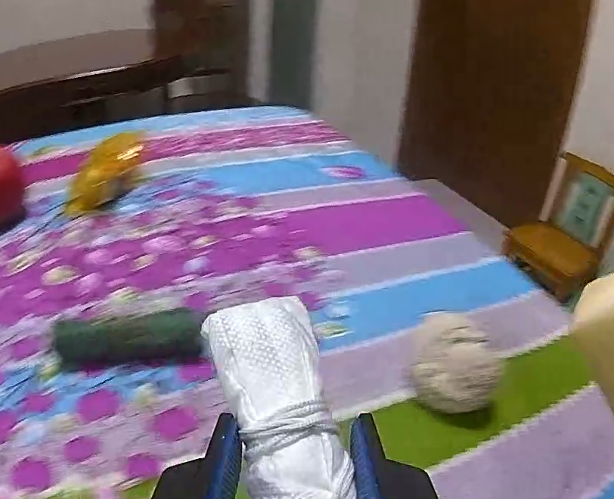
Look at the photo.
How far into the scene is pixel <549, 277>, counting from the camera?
1.214 m.

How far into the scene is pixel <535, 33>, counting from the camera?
1.505 m.

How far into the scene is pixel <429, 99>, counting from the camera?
2.031 m.

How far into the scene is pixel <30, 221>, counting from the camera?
0.370 m.

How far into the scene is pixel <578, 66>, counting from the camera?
1.226 m.

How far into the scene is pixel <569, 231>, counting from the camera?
1.350 m.

